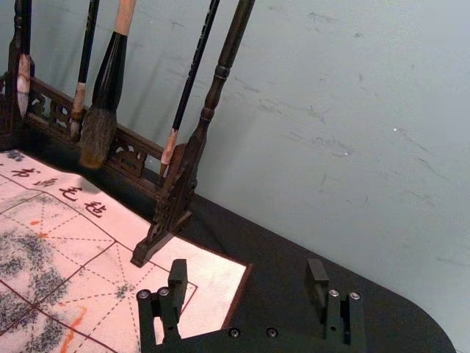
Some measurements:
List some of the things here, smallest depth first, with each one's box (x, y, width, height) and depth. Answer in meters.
white calligraphy felt mat: [0, 151, 247, 202]; 0.248 m
calligraphy brush: [79, 0, 58, 169]; 0.287 m
calligraphy brush: [70, 0, 30, 141]; 0.311 m
calligraphy brush: [17, 0, 15, 118]; 0.321 m
dark wooden brush stand: [0, 0, 254, 267]; 0.416 m

